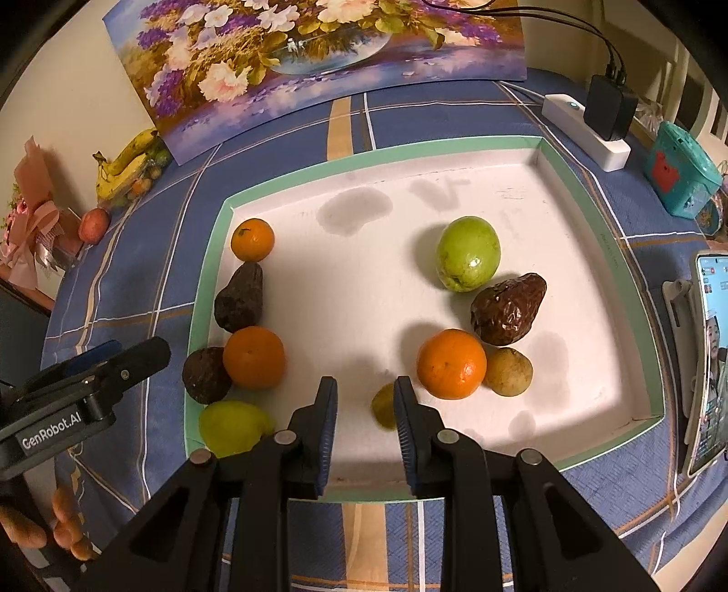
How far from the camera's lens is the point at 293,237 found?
0.21 metres

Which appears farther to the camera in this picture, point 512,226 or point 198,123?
point 198,123

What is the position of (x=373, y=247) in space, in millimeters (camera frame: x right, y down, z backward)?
(8, -45, -190)

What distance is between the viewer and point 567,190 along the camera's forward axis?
156 millimetres

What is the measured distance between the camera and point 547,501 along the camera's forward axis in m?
0.05

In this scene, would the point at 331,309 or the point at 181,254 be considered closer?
the point at 331,309

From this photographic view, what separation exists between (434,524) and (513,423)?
71 millimetres

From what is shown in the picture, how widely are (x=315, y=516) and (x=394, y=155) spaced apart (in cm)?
25.8

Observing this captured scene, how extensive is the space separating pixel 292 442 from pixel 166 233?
331 millimetres

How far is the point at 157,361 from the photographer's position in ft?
0.41

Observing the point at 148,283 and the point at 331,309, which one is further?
the point at 148,283

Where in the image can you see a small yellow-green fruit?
(384,405)

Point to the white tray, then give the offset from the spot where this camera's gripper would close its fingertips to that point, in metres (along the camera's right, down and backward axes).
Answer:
(591, 219), offset (0.160, -0.102, -0.009)

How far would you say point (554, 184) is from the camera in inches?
6.66

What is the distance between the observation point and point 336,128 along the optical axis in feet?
0.85

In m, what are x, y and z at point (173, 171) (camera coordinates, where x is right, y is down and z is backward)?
(-0.332, -0.248, -0.361)

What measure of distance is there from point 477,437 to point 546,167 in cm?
21.5

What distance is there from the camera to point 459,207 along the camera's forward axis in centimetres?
18.7

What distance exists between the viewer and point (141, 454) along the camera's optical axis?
17.2 centimetres
